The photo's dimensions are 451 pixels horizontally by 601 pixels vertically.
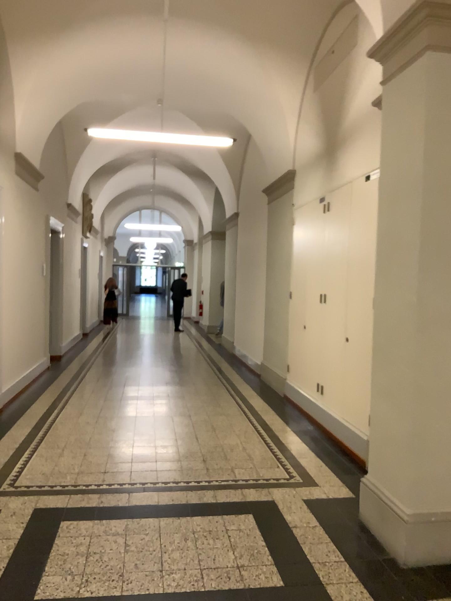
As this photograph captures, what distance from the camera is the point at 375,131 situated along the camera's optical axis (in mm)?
4426

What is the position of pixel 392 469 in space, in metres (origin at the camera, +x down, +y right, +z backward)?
(1.01, 0.98, -2.99)

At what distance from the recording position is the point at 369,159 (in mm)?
4480

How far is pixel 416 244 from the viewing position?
9.01 ft

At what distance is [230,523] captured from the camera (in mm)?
3129

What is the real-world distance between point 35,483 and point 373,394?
2.46 m

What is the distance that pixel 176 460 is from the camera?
166 inches

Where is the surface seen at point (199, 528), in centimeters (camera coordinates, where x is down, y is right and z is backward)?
(139, -16, -306)

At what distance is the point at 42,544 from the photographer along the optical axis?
284 cm

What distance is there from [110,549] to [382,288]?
7.20 feet

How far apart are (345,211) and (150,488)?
3.07 m

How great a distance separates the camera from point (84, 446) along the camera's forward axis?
4.45 metres

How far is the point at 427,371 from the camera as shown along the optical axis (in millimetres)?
2676

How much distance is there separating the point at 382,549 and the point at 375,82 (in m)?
3.82

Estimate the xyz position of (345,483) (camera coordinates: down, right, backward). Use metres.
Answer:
(1.41, 0.91, -3.86)

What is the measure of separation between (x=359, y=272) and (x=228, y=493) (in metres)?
2.31

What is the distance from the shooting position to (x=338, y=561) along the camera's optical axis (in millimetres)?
2732
